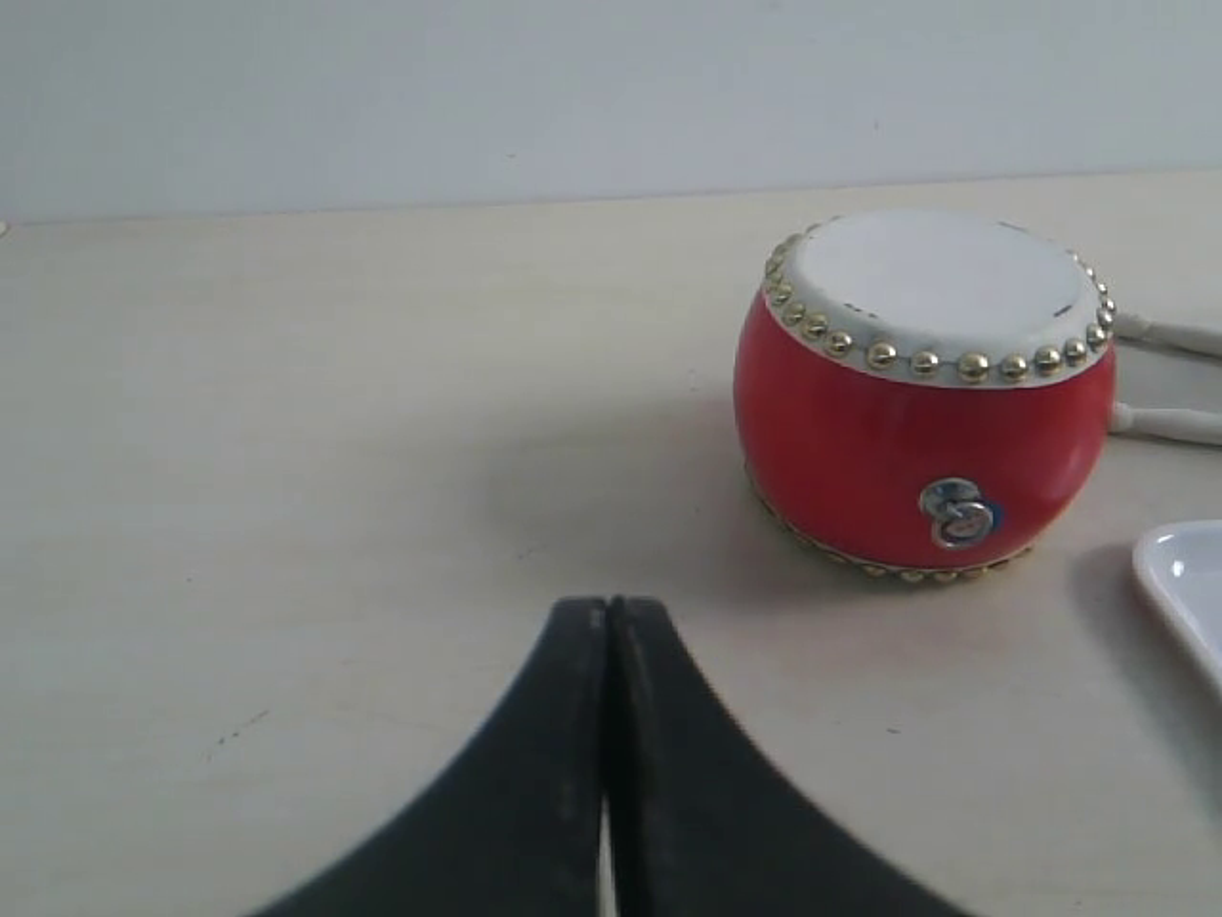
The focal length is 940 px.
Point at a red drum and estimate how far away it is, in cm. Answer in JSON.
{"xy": [927, 409], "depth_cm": 29.9}
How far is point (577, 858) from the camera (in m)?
0.065
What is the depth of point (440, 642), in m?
0.333
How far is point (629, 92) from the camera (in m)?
0.598
